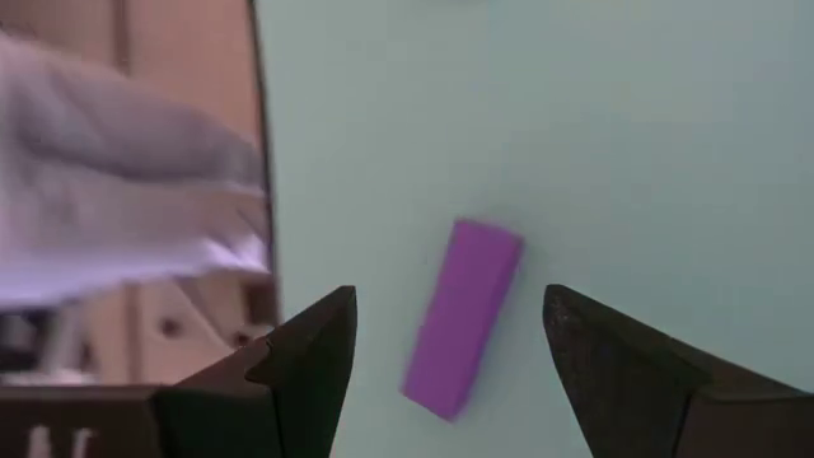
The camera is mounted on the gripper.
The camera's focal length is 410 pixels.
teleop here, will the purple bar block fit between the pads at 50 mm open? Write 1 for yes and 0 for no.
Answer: 1
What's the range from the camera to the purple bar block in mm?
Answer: It's 162 mm away.
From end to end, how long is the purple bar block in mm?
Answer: around 80 mm
